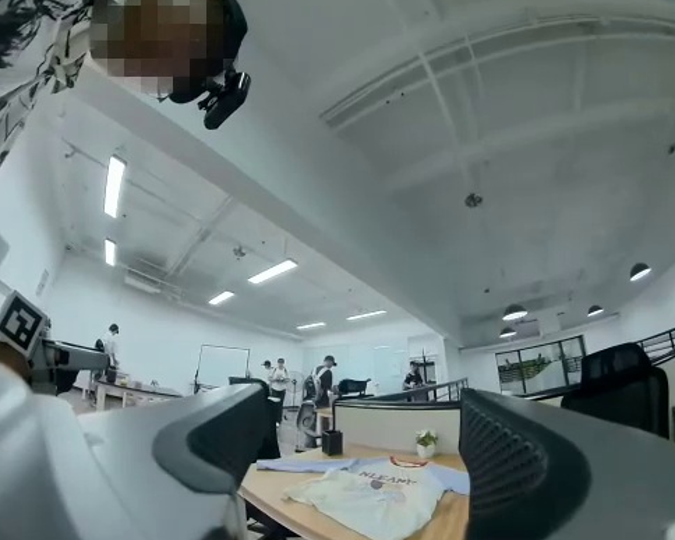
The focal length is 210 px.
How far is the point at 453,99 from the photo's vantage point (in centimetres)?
171.8

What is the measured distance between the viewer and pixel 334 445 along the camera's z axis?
0.901 metres

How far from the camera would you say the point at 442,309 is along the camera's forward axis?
4.133 metres

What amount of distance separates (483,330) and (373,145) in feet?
20.718

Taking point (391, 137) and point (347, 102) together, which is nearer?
point (347, 102)

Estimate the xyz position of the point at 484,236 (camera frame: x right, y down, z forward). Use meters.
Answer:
(2.716, -0.671, 3.391)

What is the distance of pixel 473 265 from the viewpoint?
4170 mm

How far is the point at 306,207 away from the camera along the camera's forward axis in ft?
4.759

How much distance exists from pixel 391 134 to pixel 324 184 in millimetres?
1190

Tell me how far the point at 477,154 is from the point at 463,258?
2.384 meters

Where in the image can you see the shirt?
(374, 490)

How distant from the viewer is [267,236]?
3.876 metres

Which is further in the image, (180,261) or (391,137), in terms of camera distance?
(180,261)

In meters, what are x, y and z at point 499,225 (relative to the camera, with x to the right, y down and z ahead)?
(2.841, -0.845, 3.099)

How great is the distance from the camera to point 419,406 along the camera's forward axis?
96.3 centimetres

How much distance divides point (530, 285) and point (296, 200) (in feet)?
20.598

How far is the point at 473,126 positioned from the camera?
1913 millimetres
